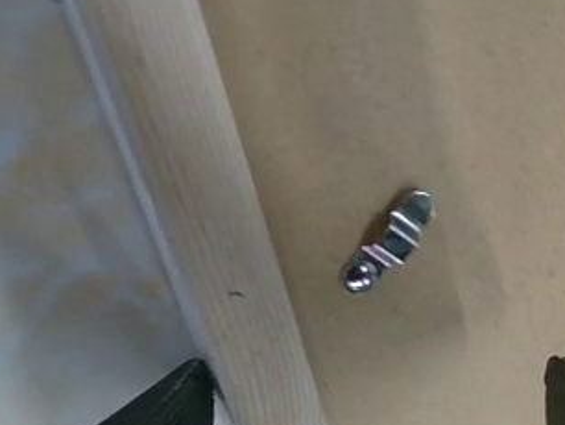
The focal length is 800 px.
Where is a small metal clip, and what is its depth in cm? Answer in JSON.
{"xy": [381, 255], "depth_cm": 15.7}
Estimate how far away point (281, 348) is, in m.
0.147
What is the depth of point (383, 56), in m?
0.141
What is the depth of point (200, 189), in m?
0.129
